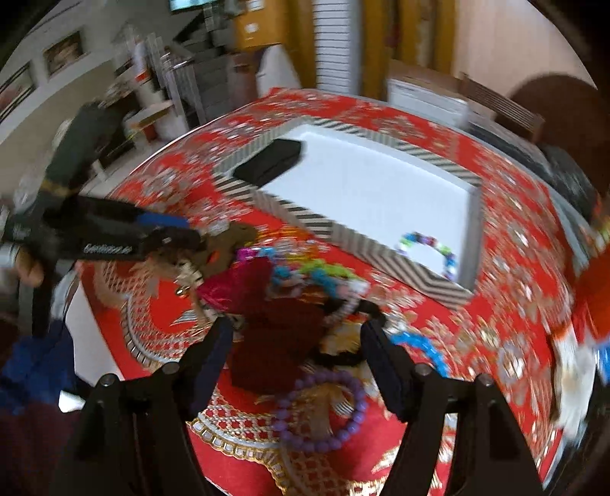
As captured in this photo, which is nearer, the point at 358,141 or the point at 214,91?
the point at 358,141

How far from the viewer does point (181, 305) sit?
0.685 ft

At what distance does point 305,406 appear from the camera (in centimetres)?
15.2

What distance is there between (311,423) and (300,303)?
0.095 metres

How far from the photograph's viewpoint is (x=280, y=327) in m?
0.164

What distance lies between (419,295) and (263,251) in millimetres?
155

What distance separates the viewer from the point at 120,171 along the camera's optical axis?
210.8cm

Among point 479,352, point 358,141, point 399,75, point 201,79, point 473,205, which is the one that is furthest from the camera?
point 201,79

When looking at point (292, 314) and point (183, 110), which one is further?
point (183, 110)

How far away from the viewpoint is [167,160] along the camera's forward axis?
0.401m

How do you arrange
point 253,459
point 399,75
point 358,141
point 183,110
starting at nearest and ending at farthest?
point 253,459
point 358,141
point 399,75
point 183,110

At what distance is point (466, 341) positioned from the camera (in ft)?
0.542

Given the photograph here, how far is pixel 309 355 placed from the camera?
6.80 inches

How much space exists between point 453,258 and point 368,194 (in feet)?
0.438

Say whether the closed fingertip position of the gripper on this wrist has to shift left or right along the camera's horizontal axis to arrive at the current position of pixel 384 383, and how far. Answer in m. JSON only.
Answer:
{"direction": "right", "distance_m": 0.034}

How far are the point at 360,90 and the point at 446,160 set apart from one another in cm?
115.9

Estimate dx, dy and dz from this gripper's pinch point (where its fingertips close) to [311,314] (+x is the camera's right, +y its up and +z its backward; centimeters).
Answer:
(1.1, -0.2, -3.6)

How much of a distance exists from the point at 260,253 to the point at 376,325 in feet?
0.462

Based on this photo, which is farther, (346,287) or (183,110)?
(183,110)

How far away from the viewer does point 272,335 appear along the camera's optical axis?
0.538ft

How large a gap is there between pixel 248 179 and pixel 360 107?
43.9 cm

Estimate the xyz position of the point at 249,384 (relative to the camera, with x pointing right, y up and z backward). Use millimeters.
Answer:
(-34, -91, -154)

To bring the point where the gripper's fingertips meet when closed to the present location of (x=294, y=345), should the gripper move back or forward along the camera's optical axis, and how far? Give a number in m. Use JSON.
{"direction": "forward", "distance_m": 0.030}

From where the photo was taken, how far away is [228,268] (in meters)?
0.209

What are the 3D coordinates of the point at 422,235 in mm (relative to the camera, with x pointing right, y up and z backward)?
(144, 29, -232)

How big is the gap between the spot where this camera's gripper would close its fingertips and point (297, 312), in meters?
0.037

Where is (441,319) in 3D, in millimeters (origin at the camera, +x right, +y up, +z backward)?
(137, -54, -182)
